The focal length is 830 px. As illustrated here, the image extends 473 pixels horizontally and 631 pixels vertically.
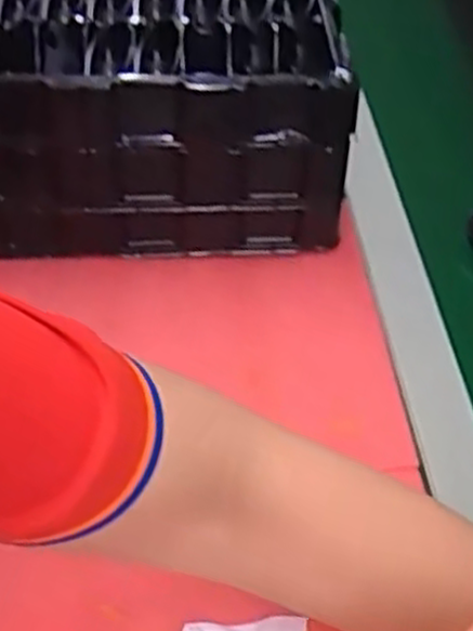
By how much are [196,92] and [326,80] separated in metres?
0.074

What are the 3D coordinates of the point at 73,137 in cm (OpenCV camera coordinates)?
(-9.3, -9.8, 50.2)

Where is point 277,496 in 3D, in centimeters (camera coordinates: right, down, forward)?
(1.7, 7.3, 33.0)

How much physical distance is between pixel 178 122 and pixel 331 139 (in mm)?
89

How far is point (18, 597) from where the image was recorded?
0.385m

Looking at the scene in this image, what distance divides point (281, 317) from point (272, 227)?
5.8 cm

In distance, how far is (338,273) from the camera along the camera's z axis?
0.573m

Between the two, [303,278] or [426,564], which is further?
[303,278]

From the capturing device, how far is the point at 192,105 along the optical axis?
500 mm

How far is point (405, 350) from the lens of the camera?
54.0 centimetres

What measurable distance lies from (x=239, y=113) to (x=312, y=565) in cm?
27.4

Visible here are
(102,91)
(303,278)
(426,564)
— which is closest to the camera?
(426,564)

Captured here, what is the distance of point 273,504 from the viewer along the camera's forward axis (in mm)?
329

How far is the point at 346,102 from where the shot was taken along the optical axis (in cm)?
49.8

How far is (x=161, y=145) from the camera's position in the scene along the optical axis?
0.510 m

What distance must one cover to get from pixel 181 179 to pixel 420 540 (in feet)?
0.910

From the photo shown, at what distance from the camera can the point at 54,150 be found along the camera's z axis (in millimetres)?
506

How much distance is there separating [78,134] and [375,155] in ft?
0.790

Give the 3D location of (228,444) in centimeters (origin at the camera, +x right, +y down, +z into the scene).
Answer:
(-0.3, 5.2, 33.0)

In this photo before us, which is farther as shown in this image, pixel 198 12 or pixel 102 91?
pixel 198 12

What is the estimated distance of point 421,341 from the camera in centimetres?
54.3

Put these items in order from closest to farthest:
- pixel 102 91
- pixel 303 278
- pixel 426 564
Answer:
pixel 426 564 < pixel 102 91 < pixel 303 278

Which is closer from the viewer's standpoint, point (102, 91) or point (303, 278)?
point (102, 91)
